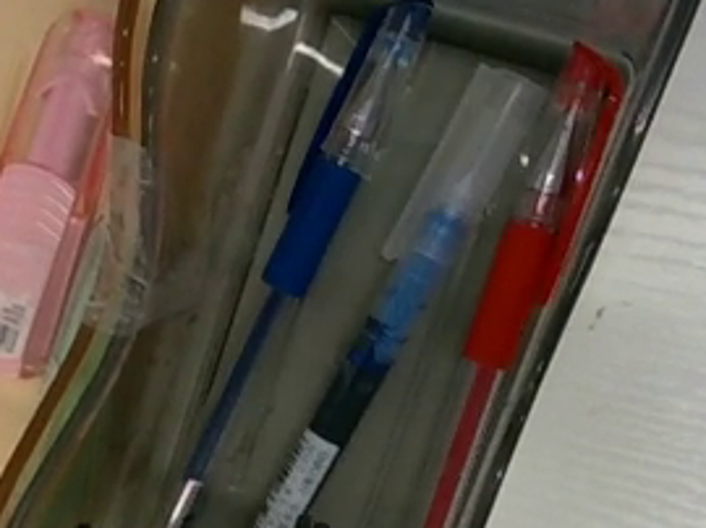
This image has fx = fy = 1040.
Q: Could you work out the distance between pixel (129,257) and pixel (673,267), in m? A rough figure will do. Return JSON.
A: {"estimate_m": 0.11}
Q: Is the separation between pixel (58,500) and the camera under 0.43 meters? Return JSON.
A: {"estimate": true}
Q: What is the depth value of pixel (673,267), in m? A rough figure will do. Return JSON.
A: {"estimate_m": 0.22}
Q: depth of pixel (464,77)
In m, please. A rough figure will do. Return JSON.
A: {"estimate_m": 0.22}
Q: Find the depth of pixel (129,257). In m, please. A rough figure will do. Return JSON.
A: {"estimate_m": 0.20}
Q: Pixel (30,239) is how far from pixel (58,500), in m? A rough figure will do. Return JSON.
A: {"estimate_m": 0.07}
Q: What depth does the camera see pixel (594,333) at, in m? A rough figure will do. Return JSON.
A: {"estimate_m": 0.22}
